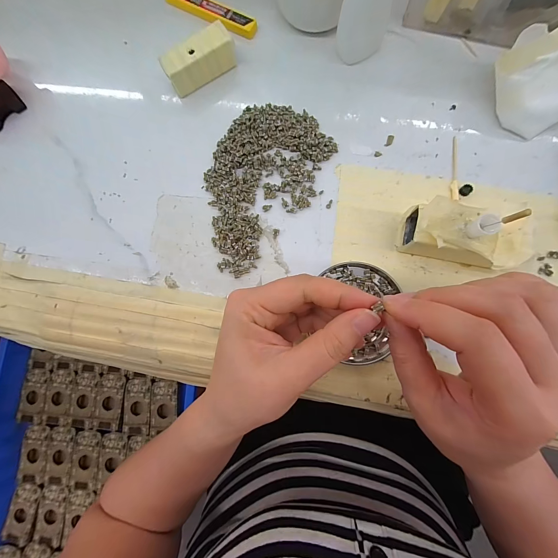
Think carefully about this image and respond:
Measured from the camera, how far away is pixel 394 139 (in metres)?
0.240

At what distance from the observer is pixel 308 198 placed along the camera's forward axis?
0.237 metres

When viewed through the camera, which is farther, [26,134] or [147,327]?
[26,134]

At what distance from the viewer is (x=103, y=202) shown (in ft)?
0.831

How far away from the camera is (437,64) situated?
0.245m

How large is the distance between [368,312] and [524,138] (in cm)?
23.2

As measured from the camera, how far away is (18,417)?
1.645 feet

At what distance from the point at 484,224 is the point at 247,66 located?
0.831ft

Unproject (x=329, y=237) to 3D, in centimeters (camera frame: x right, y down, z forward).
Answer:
(4.4, -3.6, 23.2)

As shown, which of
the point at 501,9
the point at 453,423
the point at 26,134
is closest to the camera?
the point at 453,423

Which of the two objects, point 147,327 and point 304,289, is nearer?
point 304,289

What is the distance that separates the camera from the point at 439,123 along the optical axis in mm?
238

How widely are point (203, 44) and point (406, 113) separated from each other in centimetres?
19.1

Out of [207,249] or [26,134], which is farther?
[26,134]

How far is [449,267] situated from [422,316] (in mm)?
125

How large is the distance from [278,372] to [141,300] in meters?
0.152

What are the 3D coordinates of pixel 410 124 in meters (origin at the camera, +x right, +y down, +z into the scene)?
(0.118, -0.138, 0.240)

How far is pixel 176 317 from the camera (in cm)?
22.7

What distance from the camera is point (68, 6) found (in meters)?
0.330

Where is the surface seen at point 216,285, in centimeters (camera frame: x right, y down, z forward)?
(-5.4, 0.5, 23.4)

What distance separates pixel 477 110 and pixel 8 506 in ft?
2.966

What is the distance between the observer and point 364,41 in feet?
0.766

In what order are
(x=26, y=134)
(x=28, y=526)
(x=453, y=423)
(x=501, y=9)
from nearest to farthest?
(x=453, y=423), (x=501, y=9), (x=26, y=134), (x=28, y=526)
